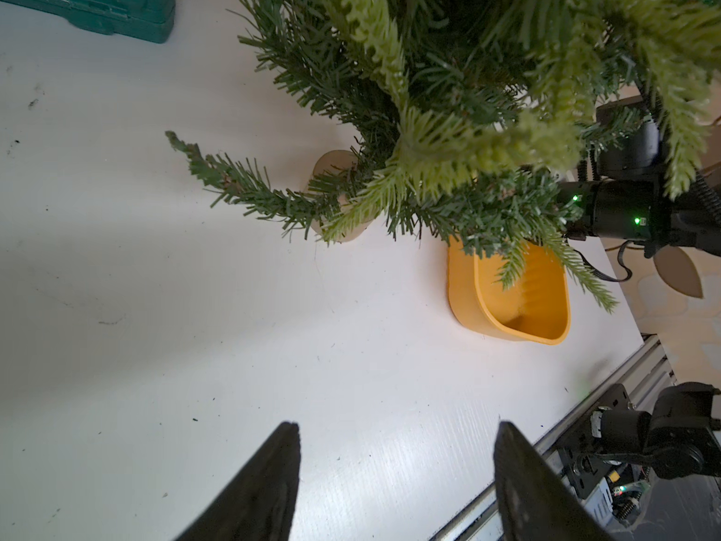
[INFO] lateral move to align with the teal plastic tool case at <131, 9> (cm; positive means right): -23
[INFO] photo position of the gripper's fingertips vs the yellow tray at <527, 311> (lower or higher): lower
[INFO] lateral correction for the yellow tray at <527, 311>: right
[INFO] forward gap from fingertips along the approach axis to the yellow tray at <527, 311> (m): 0.30
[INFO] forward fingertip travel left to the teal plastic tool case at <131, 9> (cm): 26
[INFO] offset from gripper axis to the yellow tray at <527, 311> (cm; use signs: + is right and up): [18, -17]
